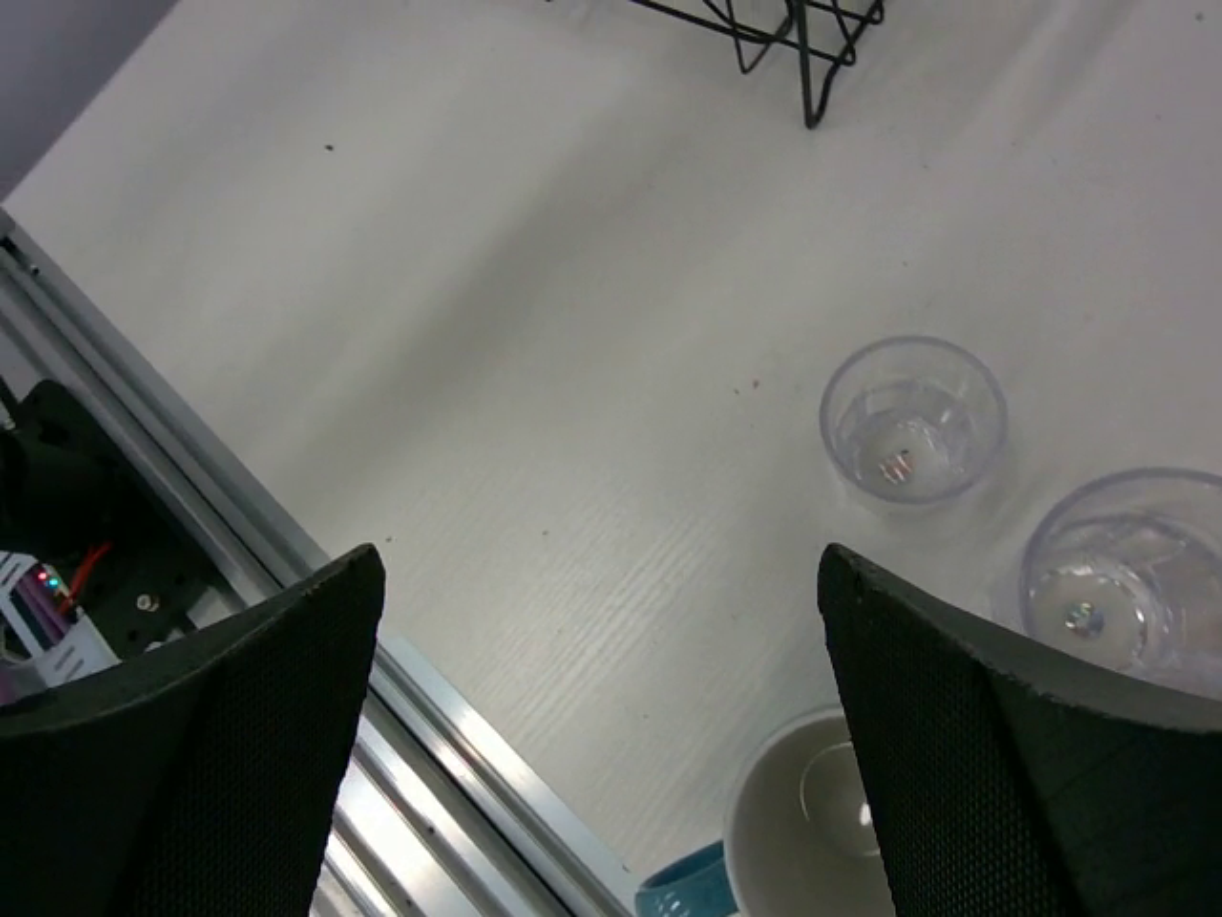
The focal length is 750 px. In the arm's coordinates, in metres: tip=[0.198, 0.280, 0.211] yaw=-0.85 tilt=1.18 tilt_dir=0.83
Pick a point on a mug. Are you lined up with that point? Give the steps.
Mug: pixel (799, 849)
Where the gripper would land if it went straight down: (723, 635)
Gap right in the image ≈ 0.027 m
Gap up in the image ≈ -0.080 m
Image right, in the arm's axes = (cos(yaw), sin(yaw)) = (cos(-0.85), sin(-0.85)) = (0.660, -0.751)
Image up, in the arm's axes = (-sin(yaw), cos(yaw)) = (0.751, 0.660)
Move = gap right × image right + gap up × image up = 0.027 × (0.660, -0.751) + (-0.080) × (0.751, 0.660) = (-0.042, -0.073) m
Target = tip + move = (0.198, 0.280) + (-0.042, -0.073) = (0.156, 0.207) m
Distance to move = √((-0.042)² + (-0.073)²) = 0.084 m
Lined up (within 0.02 m)? 0.084 ≥ 0.02, so no
